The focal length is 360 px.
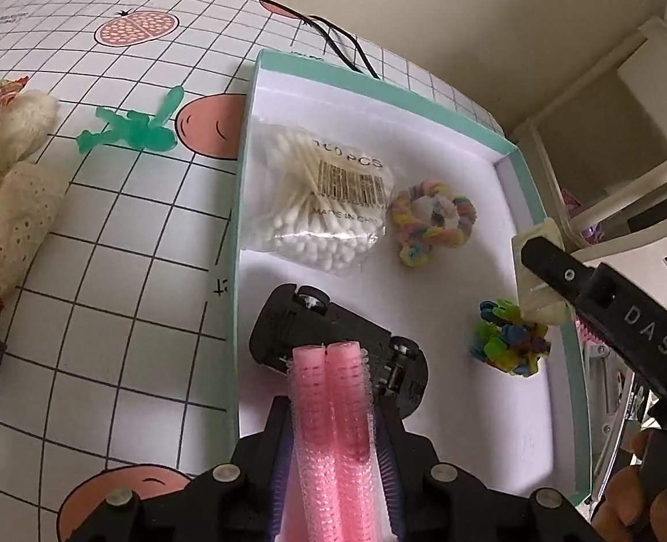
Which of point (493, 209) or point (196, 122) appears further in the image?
point (493, 209)

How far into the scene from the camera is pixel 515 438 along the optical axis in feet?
0.601

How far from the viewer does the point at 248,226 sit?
0.472ft

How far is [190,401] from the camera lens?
125 mm

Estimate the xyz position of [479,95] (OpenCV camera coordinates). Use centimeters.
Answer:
(20.0, -24.9, 42.0)

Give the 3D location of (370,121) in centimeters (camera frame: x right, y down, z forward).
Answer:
(2.6, -10.8, 23.8)

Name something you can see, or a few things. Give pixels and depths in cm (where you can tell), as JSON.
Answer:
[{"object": "pink hair roller clip", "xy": [335, 440], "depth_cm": 9.7}, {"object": "teal-rimmed tray", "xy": [240, 244]}, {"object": "table", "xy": [113, 290], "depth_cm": 12.9}]

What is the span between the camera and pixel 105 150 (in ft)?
0.496

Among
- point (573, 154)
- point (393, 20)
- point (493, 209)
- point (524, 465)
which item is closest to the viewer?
point (524, 465)

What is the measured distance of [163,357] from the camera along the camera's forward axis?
0.419 feet

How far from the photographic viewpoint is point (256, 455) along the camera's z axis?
0.077 m

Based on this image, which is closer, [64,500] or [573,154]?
[64,500]

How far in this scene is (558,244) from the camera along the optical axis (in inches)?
6.04

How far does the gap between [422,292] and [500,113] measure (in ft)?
1.295

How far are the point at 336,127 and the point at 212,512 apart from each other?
0.219 metres

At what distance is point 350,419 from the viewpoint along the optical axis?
0.319 ft

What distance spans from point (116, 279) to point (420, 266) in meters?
0.159

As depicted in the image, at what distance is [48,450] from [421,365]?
16.1 cm
